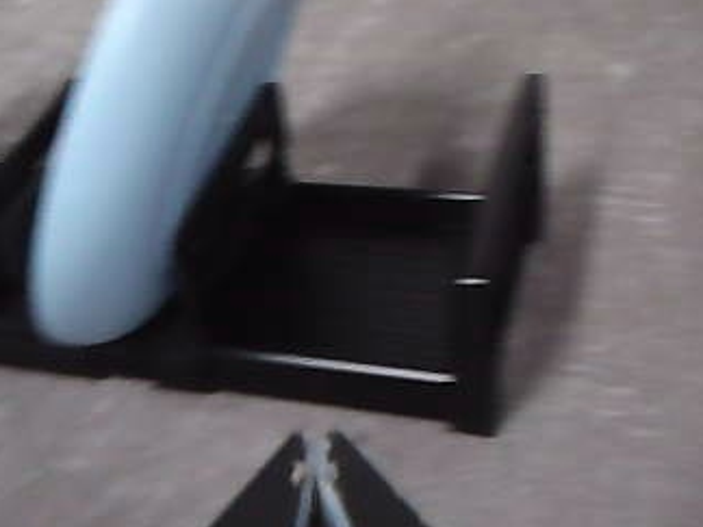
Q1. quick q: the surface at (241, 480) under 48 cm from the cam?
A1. yes

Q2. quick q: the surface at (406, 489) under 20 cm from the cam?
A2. no

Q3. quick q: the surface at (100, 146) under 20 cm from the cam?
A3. no

